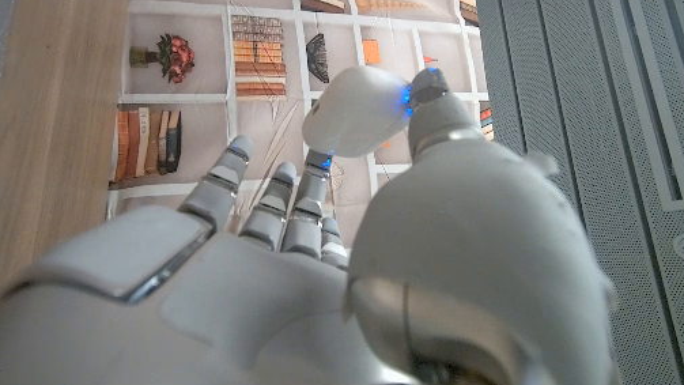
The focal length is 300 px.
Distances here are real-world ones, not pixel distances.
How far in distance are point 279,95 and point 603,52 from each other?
1275 millimetres

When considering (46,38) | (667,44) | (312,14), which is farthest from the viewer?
(667,44)

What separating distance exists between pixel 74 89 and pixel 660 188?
153.1 centimetres

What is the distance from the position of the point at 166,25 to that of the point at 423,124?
0.68 m

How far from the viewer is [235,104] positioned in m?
0.60

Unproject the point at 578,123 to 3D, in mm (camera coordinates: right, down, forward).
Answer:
(950, -260, 1248)

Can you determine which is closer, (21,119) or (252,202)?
(21,119)

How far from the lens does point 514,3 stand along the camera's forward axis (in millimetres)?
1516

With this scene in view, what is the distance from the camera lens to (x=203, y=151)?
1.841 feet

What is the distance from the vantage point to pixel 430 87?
4.23 inches

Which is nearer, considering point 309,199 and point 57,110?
point 309,199

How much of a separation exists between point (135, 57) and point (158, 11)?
103 millimetres

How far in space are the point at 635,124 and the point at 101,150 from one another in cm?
153.1

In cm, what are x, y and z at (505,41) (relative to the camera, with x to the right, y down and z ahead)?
(84.0, -72.3, 157.3)

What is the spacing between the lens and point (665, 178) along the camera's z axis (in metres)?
1.01

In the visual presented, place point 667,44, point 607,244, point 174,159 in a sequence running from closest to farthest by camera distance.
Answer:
point 174,159
point 667,44
point 607,244

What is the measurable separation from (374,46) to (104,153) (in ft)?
1.93

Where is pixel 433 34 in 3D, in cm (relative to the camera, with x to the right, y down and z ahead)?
(23.2, -37.4, 77.2)

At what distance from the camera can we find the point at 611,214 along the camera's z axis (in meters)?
1.15

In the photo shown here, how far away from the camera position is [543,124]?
138.7cm

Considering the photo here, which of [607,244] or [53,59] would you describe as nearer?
[53,59]

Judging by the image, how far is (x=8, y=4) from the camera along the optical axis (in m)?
0.28

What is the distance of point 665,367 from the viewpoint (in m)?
1.02
